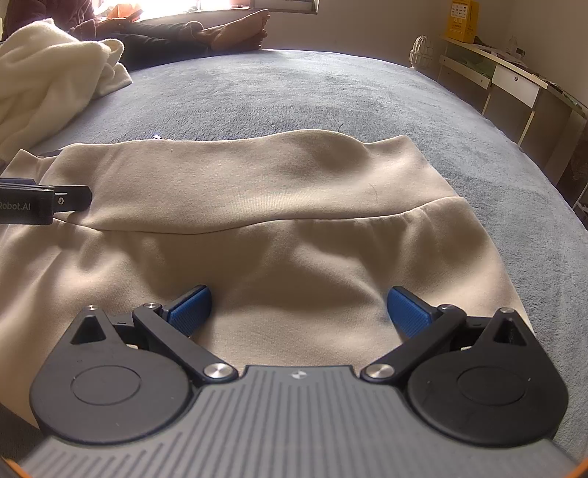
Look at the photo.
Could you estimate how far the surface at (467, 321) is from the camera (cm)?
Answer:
Roughly 8.0 centimetres from the viewpoint.
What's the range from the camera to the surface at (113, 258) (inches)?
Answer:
5.4 inches from the camera.
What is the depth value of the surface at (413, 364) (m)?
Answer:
That's 0.058 metres.
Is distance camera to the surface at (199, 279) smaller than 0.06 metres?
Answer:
nope
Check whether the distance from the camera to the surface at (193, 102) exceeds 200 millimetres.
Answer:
yep
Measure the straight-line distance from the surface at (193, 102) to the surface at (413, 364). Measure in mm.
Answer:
I'd say 405 millimetres.
